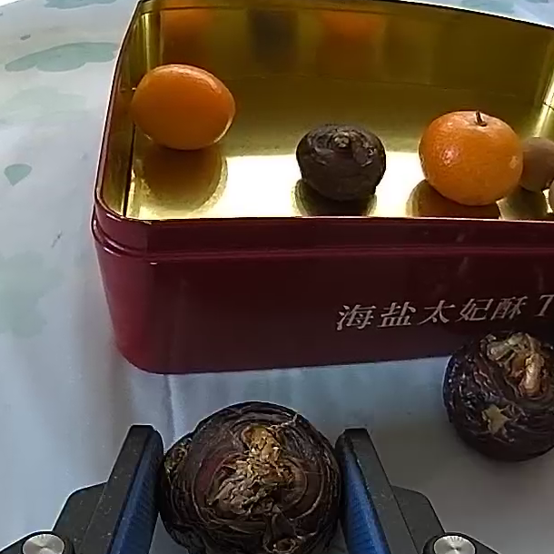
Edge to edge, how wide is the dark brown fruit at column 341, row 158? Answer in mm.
Roughly 32 millimeters.
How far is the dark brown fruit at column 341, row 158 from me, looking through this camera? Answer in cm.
It's about 19.6 centimeters away.
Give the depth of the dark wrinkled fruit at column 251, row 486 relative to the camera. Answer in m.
0.099 meters or so.
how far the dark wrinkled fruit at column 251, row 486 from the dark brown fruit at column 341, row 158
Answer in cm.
I'd say 13.3 centimeters.
